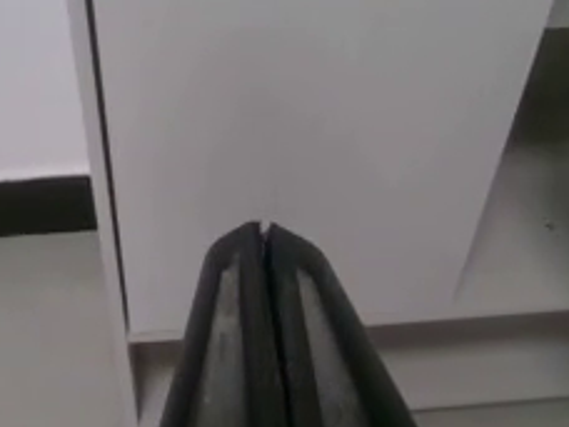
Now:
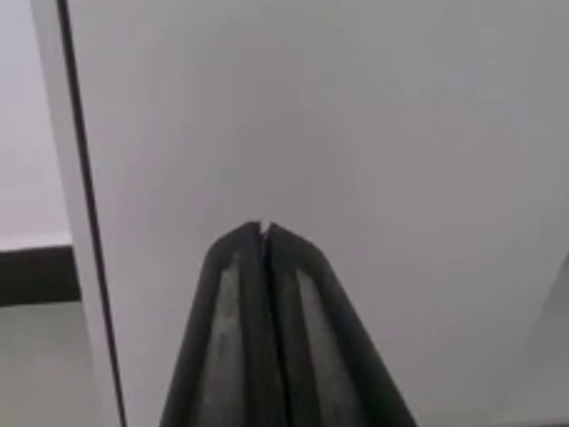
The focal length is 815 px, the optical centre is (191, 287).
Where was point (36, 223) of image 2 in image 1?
[53, 154]
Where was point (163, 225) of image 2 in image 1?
[165, 100]
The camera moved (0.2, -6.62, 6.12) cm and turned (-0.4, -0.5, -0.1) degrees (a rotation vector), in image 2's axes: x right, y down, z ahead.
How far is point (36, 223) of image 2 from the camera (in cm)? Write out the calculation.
Same point in image 1: (53, 154)
Lens distortion: small
Corrected for the turn = (53, 154) rotated by (0.4, 0.5, 0.1) degrees = (60, 148)
Parallax in y = 148 - 223 = -75 px
Pixels from centre = 148 - 287 = -139 px
Depth = (focal length * move down - pixels from centre * move ahead) / parallax = (815 * (-6.62) - (-139) * 6.12) / (-75) = (-5395.3 - (-850.68)) / (-75) = -4544.62 / (-75) = 60.6 cm
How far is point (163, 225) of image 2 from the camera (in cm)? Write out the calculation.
Same point in image 1: (165, 100)
Lens distortion: small
Corrected for the turn = (165, 100) rotated by (0.4, 0.5, 0.1) degrees = (172, 94)
Parallax in y = 94 - 225 = -131 px
Pixels from centre = 94 - 287 = -193 px
Depth = (focal length * move down - pixels from centre * move ahead) / parallax = (815 * (-6.62) - (-193) * 6.12) / (-131) = (-5395.3 - (-1181.16)) / (-131) = -4214.14 / (-131) = 32.2 cm
